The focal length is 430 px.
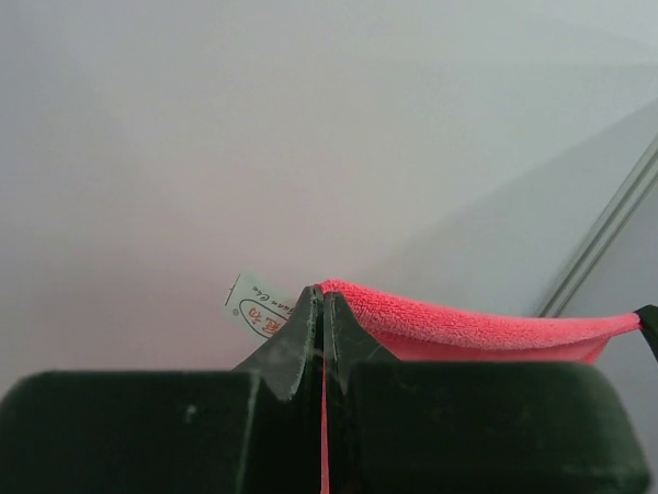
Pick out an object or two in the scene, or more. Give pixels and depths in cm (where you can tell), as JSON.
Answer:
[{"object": "white care label", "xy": [256, 307]}, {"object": "pink towel", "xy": [475, 329], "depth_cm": 19.3}]

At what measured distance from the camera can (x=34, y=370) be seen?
1.015 ft

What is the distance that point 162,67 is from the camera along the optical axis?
0.263 metres

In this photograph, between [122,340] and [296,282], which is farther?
[296,282]

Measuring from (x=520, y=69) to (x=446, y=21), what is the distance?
0.121 meters

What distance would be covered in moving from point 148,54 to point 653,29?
1.928ft

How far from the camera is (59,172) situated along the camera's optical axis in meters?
0.259

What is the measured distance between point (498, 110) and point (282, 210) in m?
0.256

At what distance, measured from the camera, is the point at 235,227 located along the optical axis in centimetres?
34.4

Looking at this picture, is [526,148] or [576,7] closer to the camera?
[576,7]

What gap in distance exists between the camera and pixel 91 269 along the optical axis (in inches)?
11.70

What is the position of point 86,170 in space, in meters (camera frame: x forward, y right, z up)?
(0.266, -0.151, 0.047)

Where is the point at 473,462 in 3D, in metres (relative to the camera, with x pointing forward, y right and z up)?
(0.030, 0.010, -0.015)

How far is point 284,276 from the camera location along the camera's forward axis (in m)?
0.396

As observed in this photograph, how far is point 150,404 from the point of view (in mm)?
33

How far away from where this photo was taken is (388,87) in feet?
1.180

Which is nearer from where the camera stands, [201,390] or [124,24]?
[201,390]

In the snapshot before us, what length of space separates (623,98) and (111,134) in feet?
2.019
